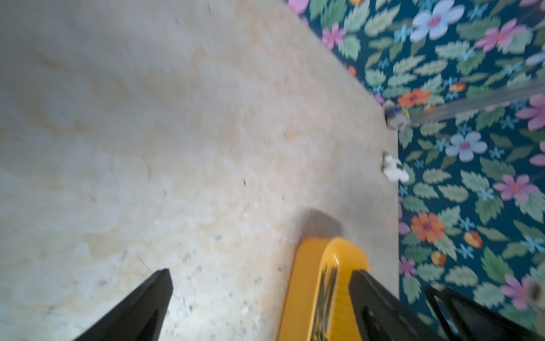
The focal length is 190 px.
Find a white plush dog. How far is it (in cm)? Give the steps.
Location: (396, 174)
Opposite edges: (384, 154), (401, 182)
Apparent size = sqrt((401 - 384)^2 + (182 - 154)^2) = 33 px
Actual size ≈ 10.5 cm
Depth = focal length * actual size / apparent size = 190 * 10.5 / 33 = 60.5 cm
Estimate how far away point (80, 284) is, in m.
0.18
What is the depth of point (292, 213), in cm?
35.8
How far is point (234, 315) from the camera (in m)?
0.27
